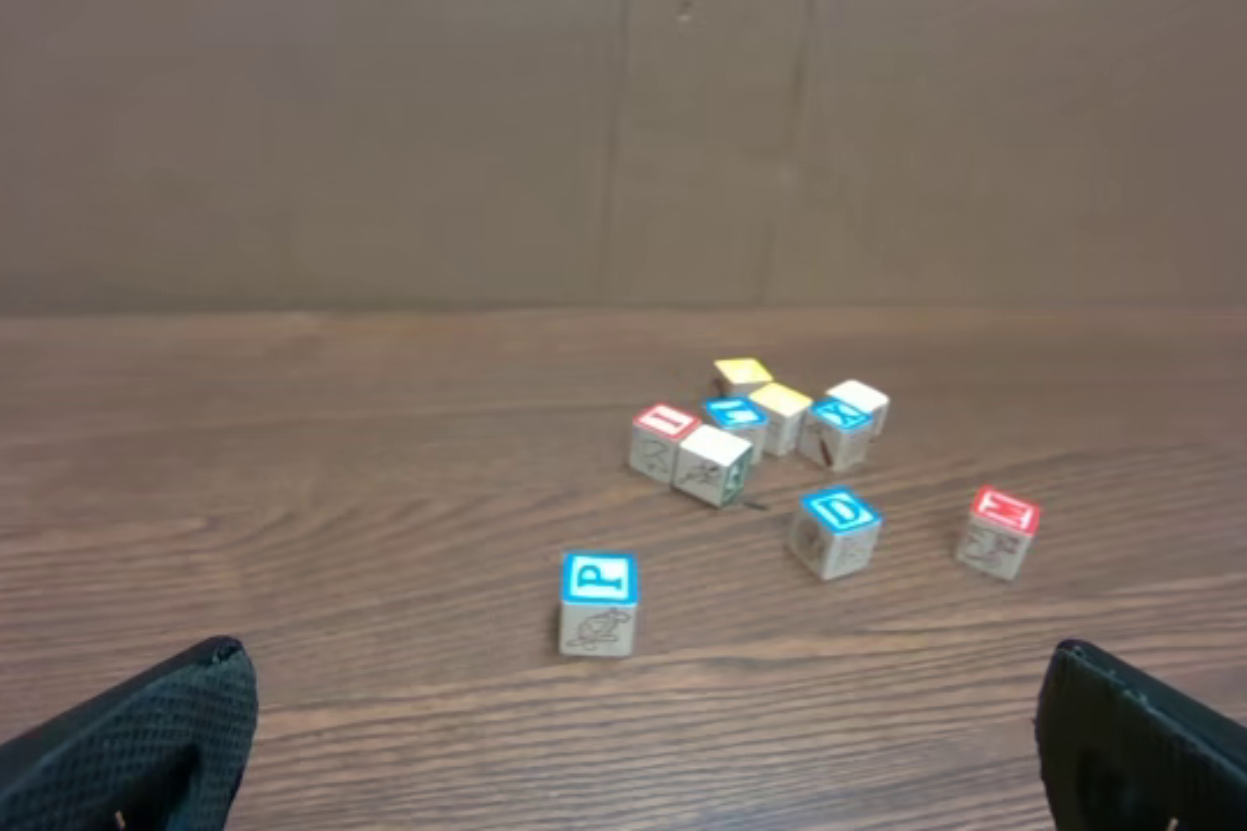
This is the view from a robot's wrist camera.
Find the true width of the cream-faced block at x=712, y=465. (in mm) 37
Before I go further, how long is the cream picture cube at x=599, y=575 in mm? 42
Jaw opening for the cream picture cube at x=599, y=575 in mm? 29
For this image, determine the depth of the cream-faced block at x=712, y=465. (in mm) 396
